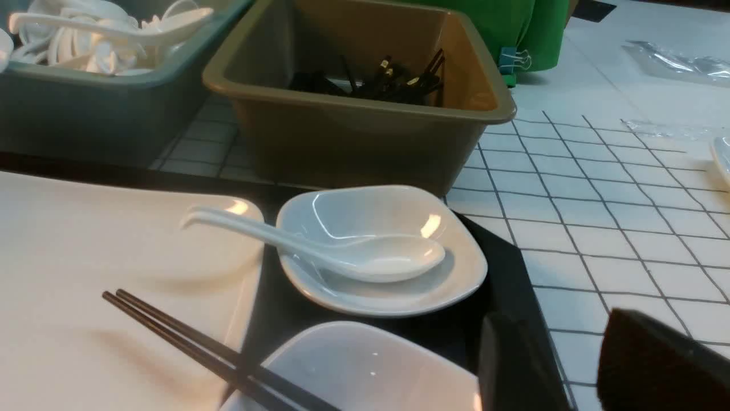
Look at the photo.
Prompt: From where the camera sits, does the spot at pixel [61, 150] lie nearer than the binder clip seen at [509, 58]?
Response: Yep

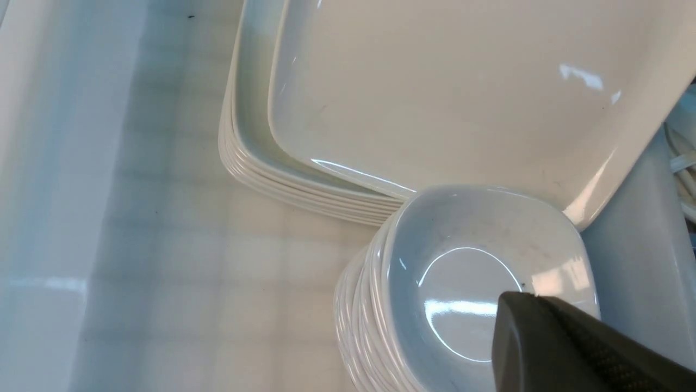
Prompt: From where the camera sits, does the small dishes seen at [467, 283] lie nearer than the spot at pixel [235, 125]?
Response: Yep

